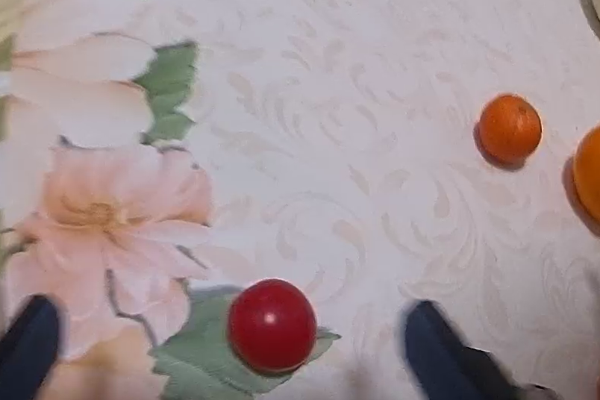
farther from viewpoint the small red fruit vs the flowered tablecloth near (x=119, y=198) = flowered tablecloth
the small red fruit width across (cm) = 3.1
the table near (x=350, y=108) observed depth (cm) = 22.9
